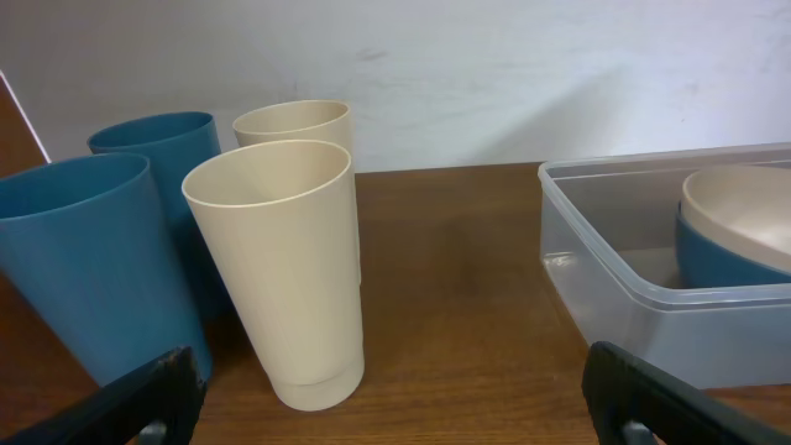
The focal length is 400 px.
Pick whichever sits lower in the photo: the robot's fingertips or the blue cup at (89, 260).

The robot's fingertips

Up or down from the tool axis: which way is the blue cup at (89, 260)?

Down

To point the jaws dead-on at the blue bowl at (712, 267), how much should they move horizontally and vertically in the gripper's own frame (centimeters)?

Right 23.2 centimetres, then down 8.4 centimetres

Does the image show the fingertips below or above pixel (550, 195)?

Below

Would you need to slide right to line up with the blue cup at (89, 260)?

Nope

